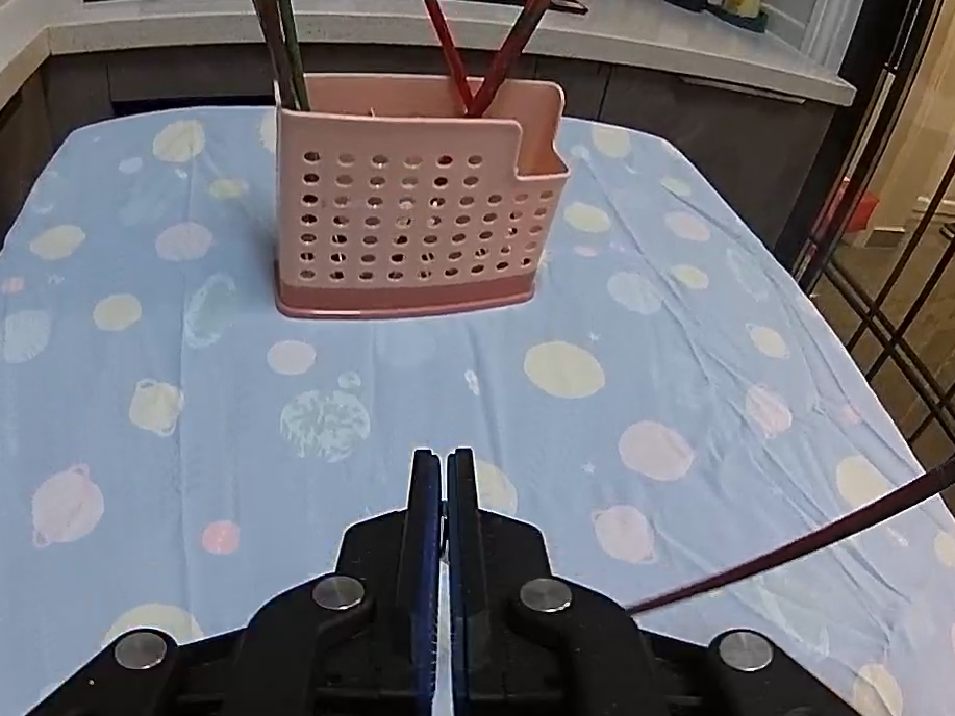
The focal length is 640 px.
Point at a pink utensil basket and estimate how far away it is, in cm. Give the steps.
Location: (409, 208)
Edges: (278, 195), (560, 195)
Apparent span = 560 - 278 = 282 px
Actual span: about 17.9 cm
Depth = focal length * actual span / apparent span = 640 * 17.9 / 282 = 40.6 cm
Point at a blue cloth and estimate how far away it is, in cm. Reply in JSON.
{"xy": [143, 449], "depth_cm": 31.6}
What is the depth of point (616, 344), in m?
0.438
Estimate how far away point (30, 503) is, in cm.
27.4
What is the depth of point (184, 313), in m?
0.396
